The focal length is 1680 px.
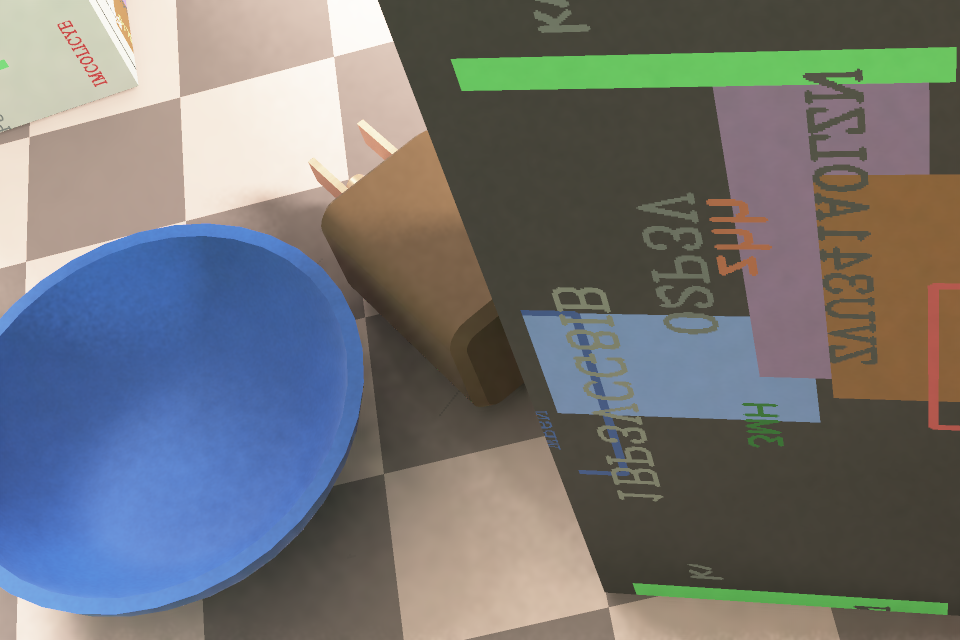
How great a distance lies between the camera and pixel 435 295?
303mm

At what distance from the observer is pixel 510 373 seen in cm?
31.3

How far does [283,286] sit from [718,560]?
4.05 inches

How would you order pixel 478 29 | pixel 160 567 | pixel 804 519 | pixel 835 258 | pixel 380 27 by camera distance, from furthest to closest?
pixel 380 27
pixel 160 567
pixel 804 519
pixel 835 258
pixel 478 29

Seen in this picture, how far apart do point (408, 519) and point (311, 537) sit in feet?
0.061

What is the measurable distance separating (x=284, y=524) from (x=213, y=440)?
0.043 meters

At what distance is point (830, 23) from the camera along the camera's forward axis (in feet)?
0.542

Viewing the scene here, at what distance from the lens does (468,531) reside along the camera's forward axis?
30.6 cm

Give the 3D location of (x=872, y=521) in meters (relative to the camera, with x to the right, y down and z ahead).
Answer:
(0.059, 0.030, 0.253)

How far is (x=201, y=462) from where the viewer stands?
32.2 centimetres

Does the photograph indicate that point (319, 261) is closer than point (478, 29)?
No

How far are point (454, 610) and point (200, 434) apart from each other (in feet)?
0.211

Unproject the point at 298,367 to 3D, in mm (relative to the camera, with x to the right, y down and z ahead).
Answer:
(-35, 9, 326)

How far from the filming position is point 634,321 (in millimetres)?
217

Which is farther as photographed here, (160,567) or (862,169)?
(160,567)

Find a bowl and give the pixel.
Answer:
[169,417]

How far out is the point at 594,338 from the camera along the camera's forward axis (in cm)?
22.2

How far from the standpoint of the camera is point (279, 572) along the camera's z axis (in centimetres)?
31.0
